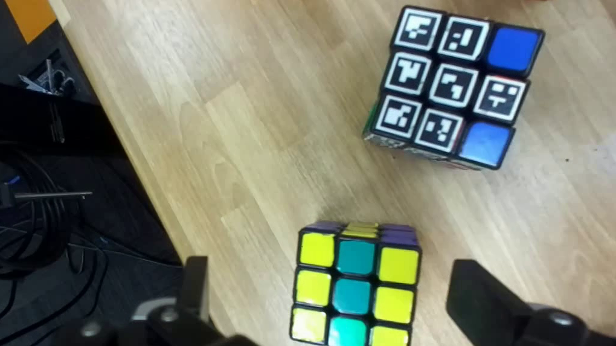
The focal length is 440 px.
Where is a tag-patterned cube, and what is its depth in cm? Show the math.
Position in the image: (451, 84)
Edge pixels: (387, 65), (521, 106)
Apparent size = sqrt((521 - 387)**2 + (106 - 65)**2) = 140 px
Physical size ~ 5.2 cm
Distance from the camera = focal length * physical size / apparent size = 440 * 5.2 / 140 = 16.3 cm
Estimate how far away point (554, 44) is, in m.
0.210
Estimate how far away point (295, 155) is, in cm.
25.2
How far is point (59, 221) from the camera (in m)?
0.483
